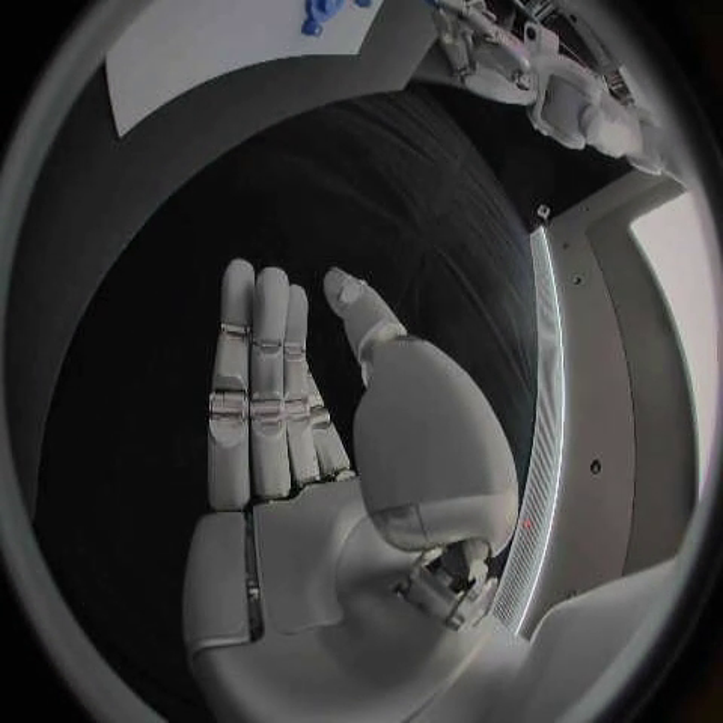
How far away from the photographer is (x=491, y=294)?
3.619ft

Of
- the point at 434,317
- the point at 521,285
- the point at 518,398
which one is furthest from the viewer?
the point at 521,285

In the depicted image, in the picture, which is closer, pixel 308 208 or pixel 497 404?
pixel 308 208

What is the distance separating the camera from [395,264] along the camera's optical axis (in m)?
0.773

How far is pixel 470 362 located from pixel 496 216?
4.761ft

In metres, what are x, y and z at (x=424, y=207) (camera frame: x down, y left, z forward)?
(-0.669, -0.368, 0.941)

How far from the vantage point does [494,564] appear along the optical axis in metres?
0.742

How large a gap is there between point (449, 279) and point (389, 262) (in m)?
0.368

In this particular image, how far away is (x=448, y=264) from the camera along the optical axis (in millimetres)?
933

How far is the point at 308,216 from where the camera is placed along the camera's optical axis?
63.3 centimetres

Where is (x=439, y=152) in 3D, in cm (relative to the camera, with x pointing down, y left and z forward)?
(-131.3, -65.4, 119.3)

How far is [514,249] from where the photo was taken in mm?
1515

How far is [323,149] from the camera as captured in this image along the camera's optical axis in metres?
0.712

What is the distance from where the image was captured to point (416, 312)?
0.775m

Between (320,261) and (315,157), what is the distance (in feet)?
1.433

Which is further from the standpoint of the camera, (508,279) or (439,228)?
(508,279)

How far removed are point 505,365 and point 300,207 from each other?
49.97 inches

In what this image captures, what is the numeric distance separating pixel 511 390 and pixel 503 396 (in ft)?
0.414

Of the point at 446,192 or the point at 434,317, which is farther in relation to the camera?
the point at 446,192

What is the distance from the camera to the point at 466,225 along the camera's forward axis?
1.114 meters

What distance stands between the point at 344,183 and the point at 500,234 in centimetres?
153.1

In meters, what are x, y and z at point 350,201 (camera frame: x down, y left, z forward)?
(-0.525, 0.021, 0.731)

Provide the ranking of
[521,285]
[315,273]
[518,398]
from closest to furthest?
[315,273]
[518,398]
[521,285]
